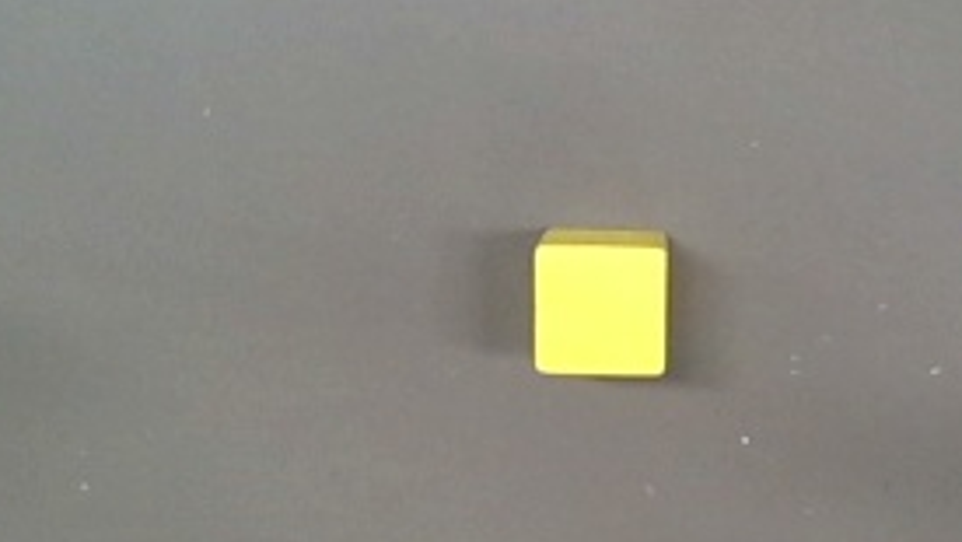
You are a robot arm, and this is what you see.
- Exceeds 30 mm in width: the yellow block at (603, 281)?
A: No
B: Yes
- B
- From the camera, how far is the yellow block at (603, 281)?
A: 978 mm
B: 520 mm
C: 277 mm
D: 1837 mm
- B
